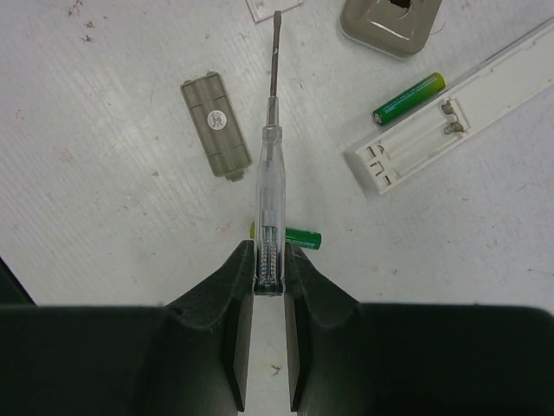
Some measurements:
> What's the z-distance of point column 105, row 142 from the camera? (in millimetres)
196 mm
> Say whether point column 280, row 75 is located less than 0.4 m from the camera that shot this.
Yes
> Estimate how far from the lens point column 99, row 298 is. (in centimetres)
21.1 cm
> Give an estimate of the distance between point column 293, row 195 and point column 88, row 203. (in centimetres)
12.2 cm
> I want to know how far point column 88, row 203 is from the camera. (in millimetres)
201 mm
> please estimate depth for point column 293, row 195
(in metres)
0.208 m
